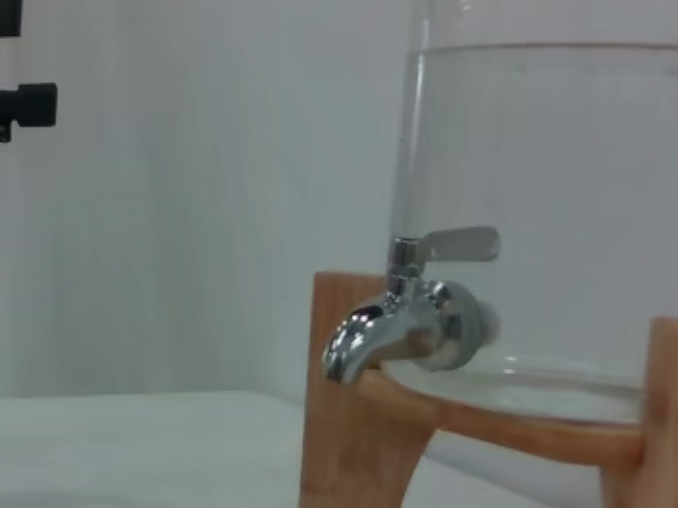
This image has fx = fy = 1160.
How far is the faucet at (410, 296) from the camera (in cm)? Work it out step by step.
Physical size ≈ 4.8 cm
Endpoints: (403, 236), (418, 364)
Size in pixels = √((418 - 403)² + (364 - 236)²) = 129 px
Distance = focal length · physical size / size in pixels = 1160 · 4.8 / 129 = 43.2 cm
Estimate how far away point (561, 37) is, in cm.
40.1
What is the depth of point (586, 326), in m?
0.42
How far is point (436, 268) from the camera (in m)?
0.44
